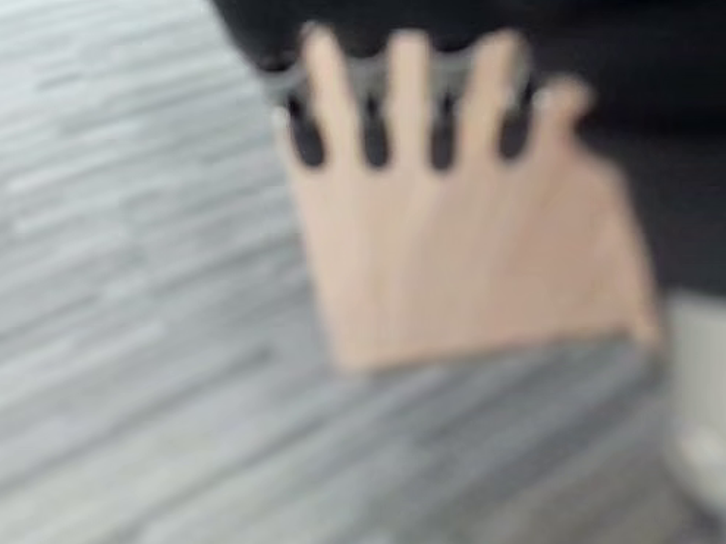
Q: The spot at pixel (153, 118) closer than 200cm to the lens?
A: yes
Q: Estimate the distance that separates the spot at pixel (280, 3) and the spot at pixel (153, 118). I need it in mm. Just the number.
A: 918
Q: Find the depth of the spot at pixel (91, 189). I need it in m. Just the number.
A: 0.784
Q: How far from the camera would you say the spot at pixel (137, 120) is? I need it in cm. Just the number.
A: 90.1
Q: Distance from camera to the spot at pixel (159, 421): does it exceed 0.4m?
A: yes
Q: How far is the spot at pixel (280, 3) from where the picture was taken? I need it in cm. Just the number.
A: 8.6
